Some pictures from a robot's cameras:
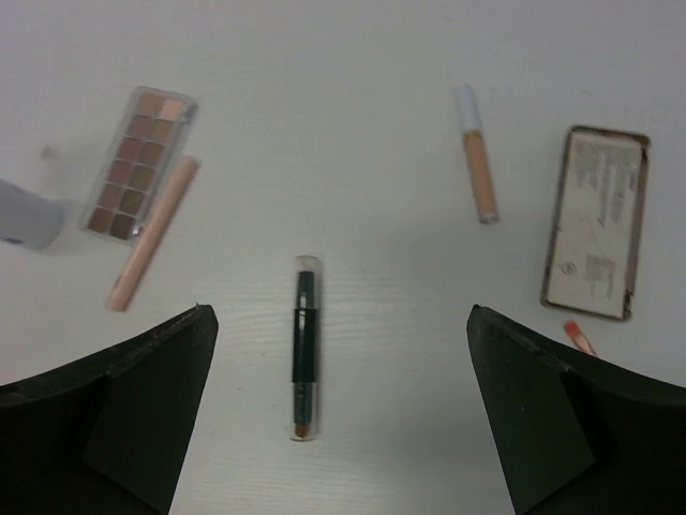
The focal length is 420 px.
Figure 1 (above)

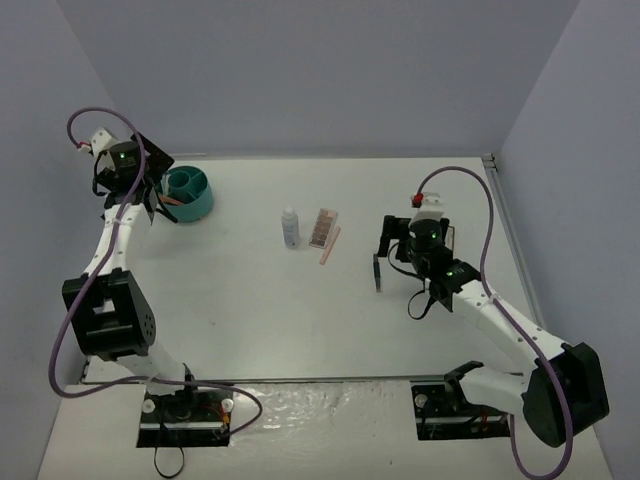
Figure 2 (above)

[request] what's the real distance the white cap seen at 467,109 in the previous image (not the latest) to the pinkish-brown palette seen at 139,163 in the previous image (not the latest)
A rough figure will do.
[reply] 10 inches
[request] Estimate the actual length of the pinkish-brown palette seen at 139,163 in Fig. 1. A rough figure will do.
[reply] 5 inches
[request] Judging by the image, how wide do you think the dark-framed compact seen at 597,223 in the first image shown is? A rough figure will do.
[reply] 2 inches
